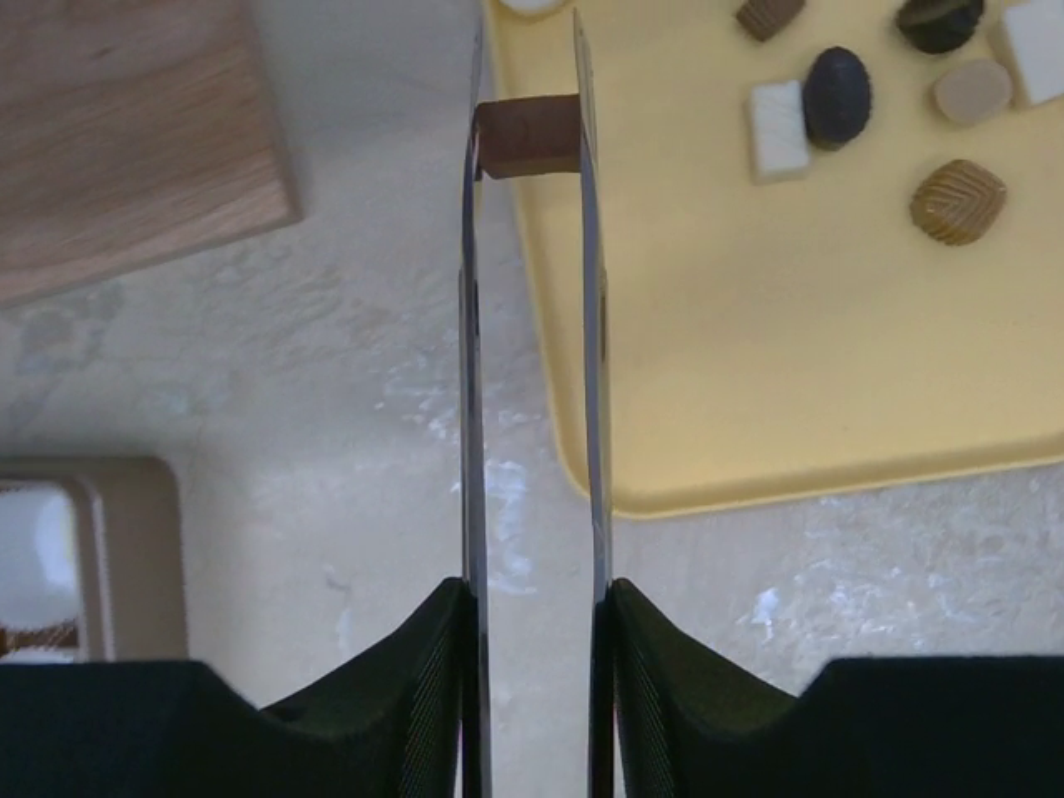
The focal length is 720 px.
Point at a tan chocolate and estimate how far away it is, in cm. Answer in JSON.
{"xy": [961, 195], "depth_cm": 26.5}
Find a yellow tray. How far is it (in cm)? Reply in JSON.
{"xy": [848, 356], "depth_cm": 29.0}
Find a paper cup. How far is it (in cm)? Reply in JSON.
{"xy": [17, 557], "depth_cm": 32.5}
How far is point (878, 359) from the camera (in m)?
0.288
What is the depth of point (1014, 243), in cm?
27.8
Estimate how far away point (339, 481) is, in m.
0.325
